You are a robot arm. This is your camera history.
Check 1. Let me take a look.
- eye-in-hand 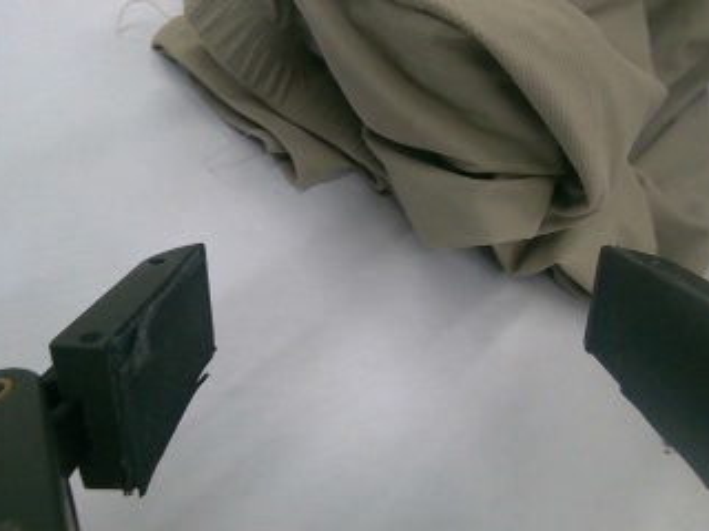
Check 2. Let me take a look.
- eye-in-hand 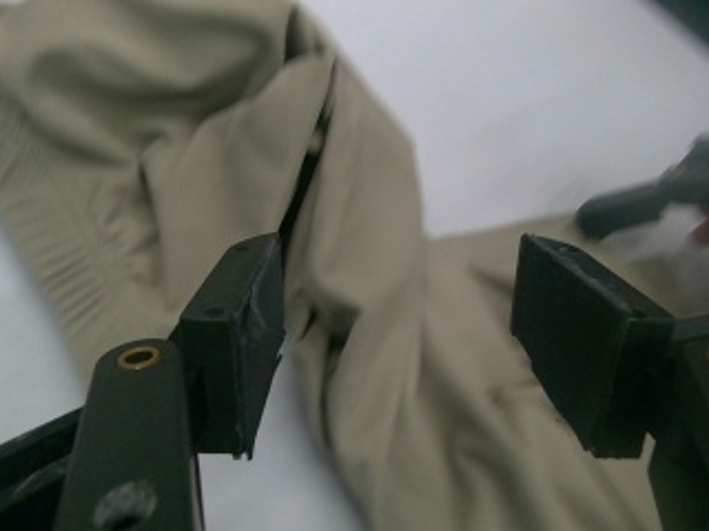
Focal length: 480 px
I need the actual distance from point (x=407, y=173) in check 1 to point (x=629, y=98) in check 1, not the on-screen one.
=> roughly 7.5 centimetres
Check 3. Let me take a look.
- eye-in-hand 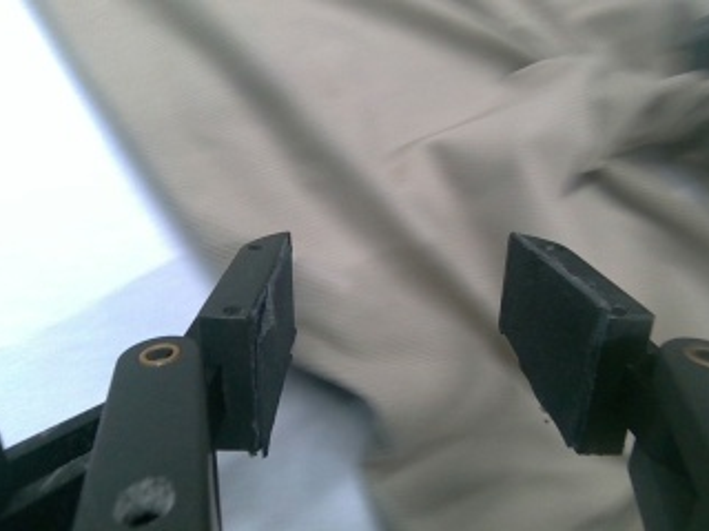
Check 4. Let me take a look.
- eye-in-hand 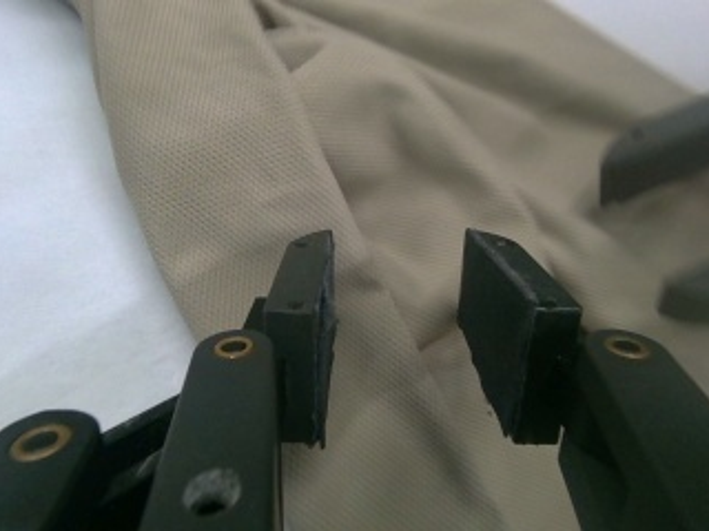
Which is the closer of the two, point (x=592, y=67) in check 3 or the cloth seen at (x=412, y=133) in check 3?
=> the cloth seen at (x=412, y=133) in check 3
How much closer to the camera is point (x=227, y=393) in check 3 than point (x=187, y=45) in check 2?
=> 11.7 centimetres
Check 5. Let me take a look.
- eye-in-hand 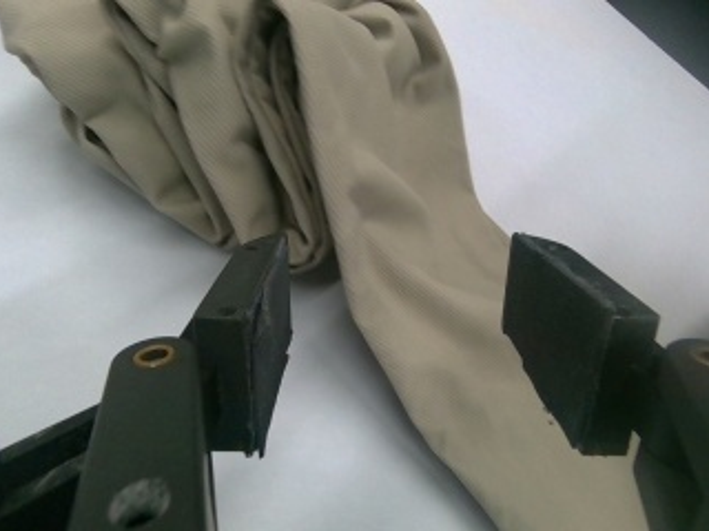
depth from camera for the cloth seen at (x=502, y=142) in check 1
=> roughly 16.1 centimetres
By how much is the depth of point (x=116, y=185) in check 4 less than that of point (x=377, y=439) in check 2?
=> 4.6 centimetres
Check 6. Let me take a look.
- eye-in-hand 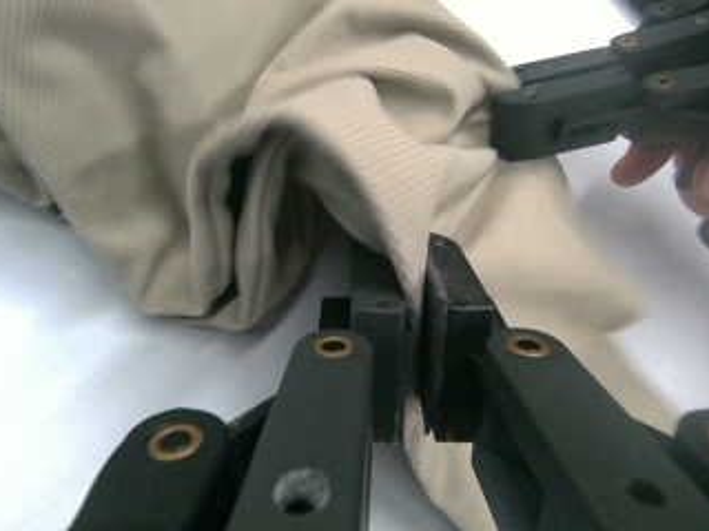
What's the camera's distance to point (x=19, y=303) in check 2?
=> roughly 15.6 centimetres
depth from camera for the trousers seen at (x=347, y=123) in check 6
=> roughly 8.8 centimetres
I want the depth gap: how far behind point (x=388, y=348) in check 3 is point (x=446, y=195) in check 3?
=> roughly 3.0 centimetres
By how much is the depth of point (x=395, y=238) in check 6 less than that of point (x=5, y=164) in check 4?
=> 2.6 centimetres
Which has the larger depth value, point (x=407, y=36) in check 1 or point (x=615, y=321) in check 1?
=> point (x=407, y=36) in check 1
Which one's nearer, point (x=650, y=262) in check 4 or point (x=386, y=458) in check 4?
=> point (x=386, y=458) in check 4
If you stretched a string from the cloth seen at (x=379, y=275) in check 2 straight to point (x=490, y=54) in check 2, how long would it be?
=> roughly 20.9 centimetres
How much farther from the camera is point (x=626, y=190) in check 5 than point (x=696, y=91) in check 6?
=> 15.4 centimetres
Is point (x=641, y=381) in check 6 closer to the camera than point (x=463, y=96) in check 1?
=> no
